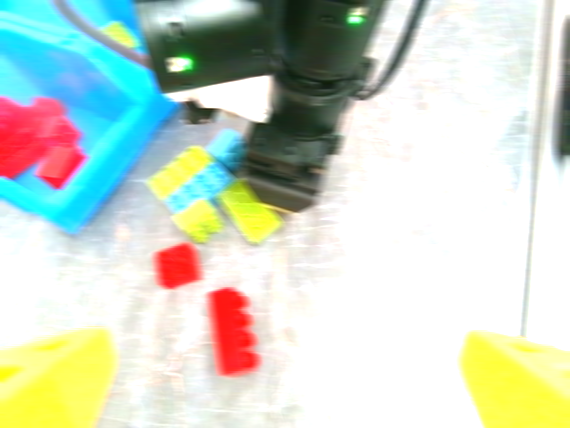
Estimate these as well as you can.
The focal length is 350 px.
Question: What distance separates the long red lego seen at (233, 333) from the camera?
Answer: 26.5 cm

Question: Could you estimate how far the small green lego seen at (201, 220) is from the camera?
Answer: 31.6 cm

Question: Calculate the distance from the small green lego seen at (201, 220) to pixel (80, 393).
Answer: 23.9 cm

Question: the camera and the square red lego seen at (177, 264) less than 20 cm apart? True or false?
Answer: false

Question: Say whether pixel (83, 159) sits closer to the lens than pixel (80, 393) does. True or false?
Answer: false

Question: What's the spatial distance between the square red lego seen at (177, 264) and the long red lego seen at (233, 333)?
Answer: 8.5 cm

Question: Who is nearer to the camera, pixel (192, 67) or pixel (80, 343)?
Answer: pixel (80, 343)

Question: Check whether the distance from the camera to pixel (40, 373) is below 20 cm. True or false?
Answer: true

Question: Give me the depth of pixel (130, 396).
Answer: 28.5 cm

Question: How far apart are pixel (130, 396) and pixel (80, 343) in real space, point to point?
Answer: 24.9 cm

